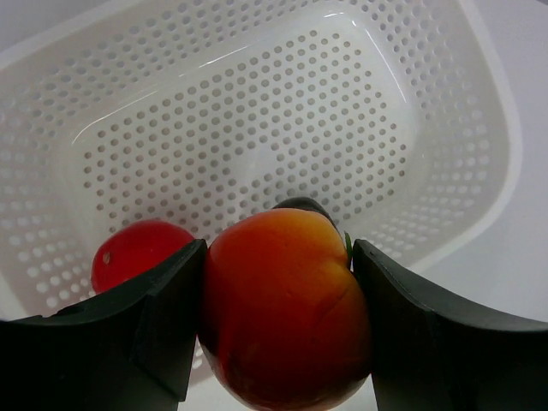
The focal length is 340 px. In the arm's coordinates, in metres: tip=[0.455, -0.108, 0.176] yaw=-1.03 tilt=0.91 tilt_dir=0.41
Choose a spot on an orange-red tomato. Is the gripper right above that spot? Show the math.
Orange-red tomato: pixel (284, 334)
Going straight down, the gripper lands at: (280, 249)
Error right in the picture ≈ -0.007 m
Error up in the picture ≈ -0.019 m
Picture right, in the arm's axes = (cos(yaw), sin(yaw)) = (cos(-1.03), sin(-1.03)) = (0.515, -0.857)
Picture up, in the arm's axes = (-sin(yaw), cos(yaw)) = (0.857, 0.515)
Move = error right × picture right + error up × picture up = -0.007 × (0.515, -0.857) + (-0.019) × (0.857, 0.515) = (-0.020, -0.004) m
New position = tip + move = (0.455, -0.108) + (-0.020, -0.004) = (0.435, -0.112) m
Length of the move = √((-0.020)² + (-0.004)²) = 0.02040 m
Lined up (within 0.02 m)? 0.02040 ≥ 0.02, so no
